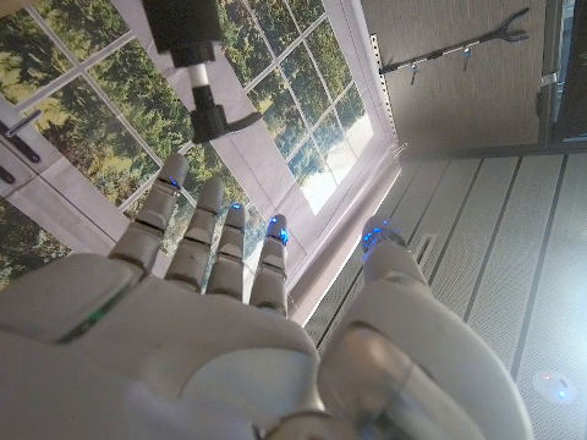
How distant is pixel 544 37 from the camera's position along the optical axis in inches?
54.88

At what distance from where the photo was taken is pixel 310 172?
811mm

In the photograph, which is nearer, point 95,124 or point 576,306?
point 95,124

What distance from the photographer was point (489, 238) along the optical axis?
4.889 feet

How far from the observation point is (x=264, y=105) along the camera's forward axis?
26.91 inches

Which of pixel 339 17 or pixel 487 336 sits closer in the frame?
pixel 339 17

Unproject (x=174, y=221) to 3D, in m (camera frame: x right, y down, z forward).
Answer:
(-0.254, 0.004, 0.557)

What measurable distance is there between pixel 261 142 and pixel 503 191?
158.1cm

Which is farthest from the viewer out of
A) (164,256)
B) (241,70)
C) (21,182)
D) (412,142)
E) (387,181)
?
(412,142)

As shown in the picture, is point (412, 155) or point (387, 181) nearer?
point (387, 181)

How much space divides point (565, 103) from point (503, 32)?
47.4 cm

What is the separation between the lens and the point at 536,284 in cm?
124.4

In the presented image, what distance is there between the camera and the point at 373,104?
0.980m

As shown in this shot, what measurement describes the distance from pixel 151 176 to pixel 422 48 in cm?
179.4

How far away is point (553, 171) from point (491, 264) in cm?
64.3

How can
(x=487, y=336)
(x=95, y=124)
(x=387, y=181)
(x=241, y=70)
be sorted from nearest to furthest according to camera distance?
1. (x=95, y=124)
2. (x=241, y=70)
3. (x=387, y=181)
4. (x=487, y=336)

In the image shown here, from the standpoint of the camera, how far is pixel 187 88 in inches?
21.71

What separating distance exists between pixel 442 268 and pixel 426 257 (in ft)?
0.355

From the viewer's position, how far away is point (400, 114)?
2.112 metres

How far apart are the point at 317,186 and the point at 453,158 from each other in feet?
5.318

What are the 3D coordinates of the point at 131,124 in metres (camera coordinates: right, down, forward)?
(-0.300, -0.163, 0.485)

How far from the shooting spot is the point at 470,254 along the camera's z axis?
148.2 centimetres

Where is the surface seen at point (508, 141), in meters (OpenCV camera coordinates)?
(1.288, -0.438, 1.798)
